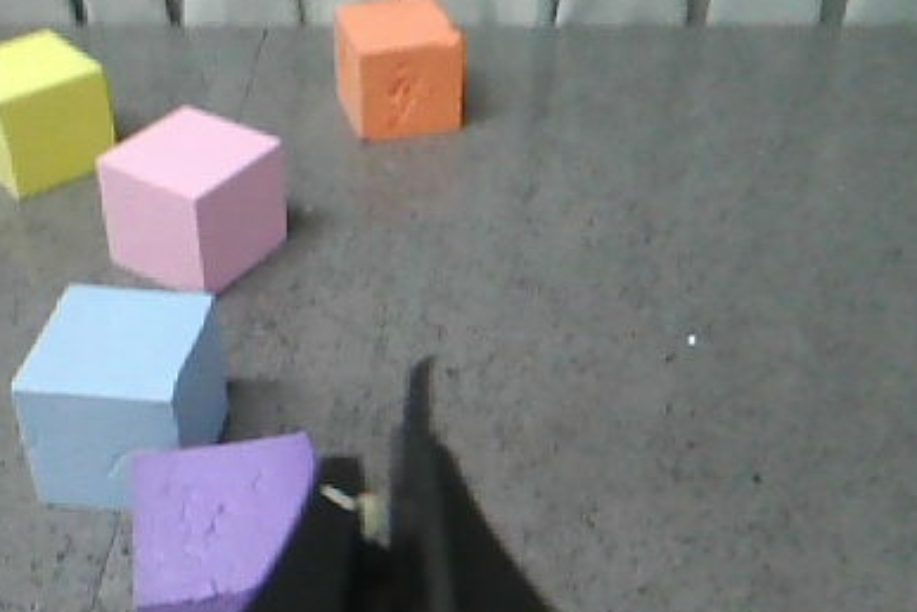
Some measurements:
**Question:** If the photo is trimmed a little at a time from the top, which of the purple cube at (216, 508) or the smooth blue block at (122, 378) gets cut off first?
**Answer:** The smooth blue block

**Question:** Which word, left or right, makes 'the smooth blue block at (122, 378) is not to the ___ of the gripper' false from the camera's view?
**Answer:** Left

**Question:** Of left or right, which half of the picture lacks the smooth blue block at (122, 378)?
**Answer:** Right

